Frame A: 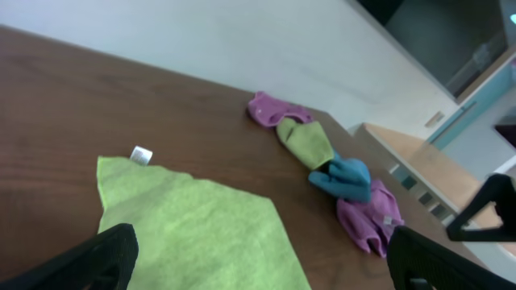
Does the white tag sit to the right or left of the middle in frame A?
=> left
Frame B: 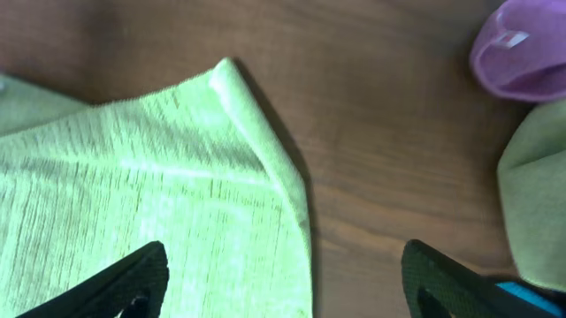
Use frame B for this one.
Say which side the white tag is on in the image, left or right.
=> right
